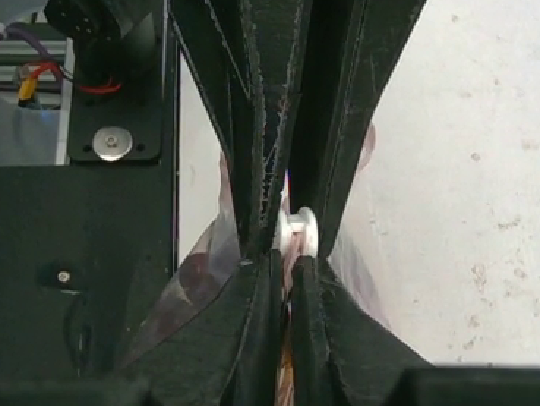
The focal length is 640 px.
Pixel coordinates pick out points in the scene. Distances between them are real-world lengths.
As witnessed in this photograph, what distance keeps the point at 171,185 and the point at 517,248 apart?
0.271m

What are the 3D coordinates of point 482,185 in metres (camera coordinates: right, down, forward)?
(0.171, -0.014, 0.504)

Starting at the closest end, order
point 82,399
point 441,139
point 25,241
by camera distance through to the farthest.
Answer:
point 82,399 < point 25,241 < point 441,139

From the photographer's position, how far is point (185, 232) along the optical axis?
1.564 feet

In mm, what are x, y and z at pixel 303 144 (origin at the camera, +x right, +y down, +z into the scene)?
(8, -14, 150)

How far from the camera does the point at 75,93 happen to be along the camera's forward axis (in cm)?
50.4

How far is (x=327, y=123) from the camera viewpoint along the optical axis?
14.4 centimetres

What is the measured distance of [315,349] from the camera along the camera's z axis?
3.64 inches

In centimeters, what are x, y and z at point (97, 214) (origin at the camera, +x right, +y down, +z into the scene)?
(-12.6, 0.8, 47.2)

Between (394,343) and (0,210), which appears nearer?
(394,343)

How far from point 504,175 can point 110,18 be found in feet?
1.062

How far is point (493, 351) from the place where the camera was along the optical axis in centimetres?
45.8

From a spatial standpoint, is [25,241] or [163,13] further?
[163,13]

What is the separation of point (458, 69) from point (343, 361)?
19.79 inches

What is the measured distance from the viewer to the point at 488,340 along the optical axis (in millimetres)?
460

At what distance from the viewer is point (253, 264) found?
0.444 feet

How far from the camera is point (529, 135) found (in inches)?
20.59

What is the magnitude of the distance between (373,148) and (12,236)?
28.1 cm

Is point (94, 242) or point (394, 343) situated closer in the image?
point (394, 343)

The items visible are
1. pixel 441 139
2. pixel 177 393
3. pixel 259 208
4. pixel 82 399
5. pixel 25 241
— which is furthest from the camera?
pixel 441 139

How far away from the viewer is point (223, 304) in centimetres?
11.0

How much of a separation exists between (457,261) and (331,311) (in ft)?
1.307

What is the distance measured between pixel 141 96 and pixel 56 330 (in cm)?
18.9
